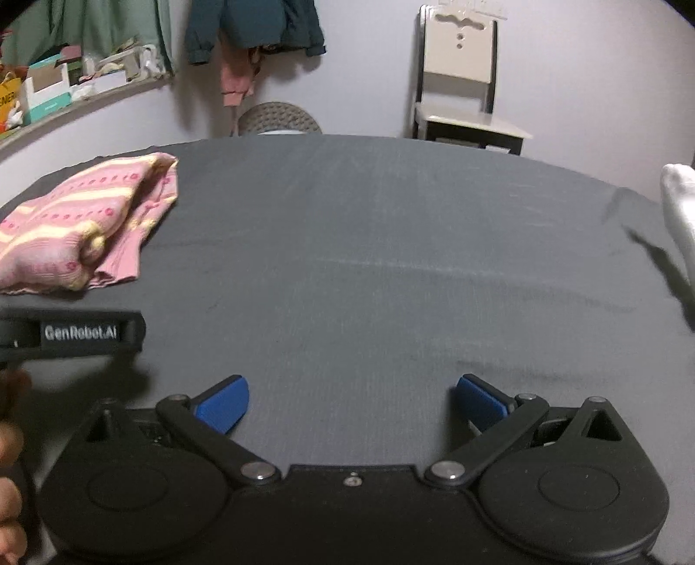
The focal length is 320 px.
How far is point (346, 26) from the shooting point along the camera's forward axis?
3.450ft

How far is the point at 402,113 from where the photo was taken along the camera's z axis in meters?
1.335

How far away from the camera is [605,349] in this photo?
168 mm

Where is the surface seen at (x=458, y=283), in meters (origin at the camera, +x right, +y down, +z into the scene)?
(0.069, -0.013, 0.208)

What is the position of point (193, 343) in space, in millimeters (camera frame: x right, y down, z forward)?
(-89, 23, 164)

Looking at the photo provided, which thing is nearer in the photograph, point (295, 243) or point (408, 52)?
point (295, 243)

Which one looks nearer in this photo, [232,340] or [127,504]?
[127,504]

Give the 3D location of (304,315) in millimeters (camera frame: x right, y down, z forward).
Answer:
(-28, 7, 183)

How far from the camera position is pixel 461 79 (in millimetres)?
1155

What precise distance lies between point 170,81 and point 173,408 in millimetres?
1408

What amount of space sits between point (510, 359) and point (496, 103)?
5.071 ft

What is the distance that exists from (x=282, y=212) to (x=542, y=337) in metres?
0.225

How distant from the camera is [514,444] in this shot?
0.067 metres

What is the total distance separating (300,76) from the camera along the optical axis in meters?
1.230

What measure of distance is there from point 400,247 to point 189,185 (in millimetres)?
256

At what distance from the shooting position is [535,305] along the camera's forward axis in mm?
195

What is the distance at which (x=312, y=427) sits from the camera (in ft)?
0.442

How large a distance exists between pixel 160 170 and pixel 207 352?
220 millimetres

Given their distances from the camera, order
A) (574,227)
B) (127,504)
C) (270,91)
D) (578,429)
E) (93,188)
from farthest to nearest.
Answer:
(270,91), (574,227), (93,188), (578,429), (127,504)

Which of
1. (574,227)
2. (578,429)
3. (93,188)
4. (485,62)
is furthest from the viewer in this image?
(485,62)

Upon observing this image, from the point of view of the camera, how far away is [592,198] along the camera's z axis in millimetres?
358

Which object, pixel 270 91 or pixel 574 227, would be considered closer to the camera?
pixel 574 227

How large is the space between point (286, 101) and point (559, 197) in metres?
1.411
